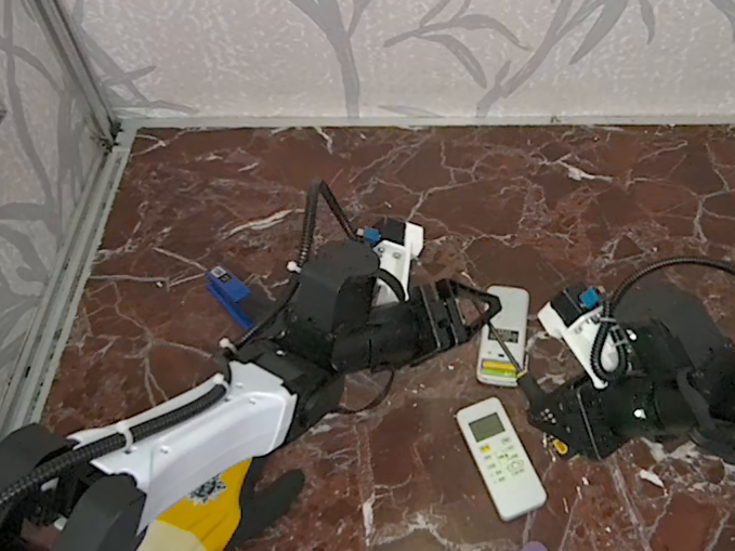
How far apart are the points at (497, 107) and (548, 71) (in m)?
0.103
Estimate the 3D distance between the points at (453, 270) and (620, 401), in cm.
41.6
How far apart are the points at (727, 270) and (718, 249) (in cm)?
41.8
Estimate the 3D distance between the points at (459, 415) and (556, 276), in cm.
24.7
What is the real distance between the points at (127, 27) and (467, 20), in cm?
49.0
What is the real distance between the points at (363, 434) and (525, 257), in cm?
32.8
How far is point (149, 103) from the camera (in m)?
1.264
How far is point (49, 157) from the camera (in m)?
1.138
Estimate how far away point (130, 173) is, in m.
1.195
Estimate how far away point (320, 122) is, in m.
1.269
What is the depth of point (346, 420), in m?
0.941
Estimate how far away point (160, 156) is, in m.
1.215
